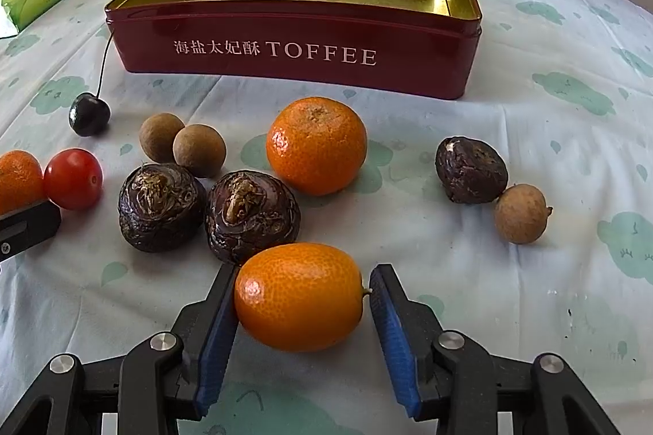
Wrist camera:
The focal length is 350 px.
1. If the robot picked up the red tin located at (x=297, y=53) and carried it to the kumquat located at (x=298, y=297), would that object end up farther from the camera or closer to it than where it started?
closer
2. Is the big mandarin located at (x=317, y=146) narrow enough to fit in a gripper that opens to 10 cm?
yes
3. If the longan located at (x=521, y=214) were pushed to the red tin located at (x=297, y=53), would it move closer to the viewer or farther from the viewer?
farther
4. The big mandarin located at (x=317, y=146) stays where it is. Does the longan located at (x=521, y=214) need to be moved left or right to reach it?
left
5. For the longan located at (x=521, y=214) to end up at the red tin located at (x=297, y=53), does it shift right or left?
left
